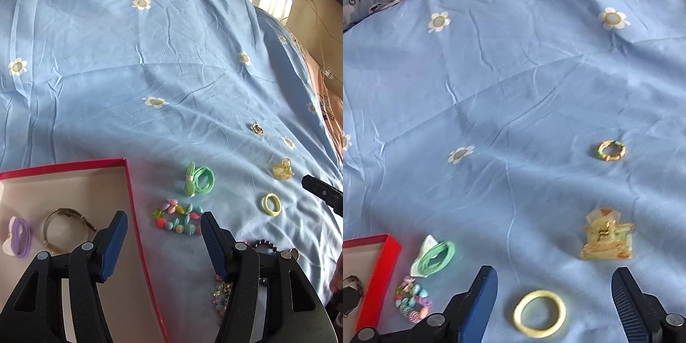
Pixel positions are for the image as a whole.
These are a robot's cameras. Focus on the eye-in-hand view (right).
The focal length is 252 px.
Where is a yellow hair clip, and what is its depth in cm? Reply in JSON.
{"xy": [607, 236], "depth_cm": 16.7}
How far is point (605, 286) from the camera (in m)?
0.163
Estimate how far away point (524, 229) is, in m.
0.218
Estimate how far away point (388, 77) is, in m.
0.371
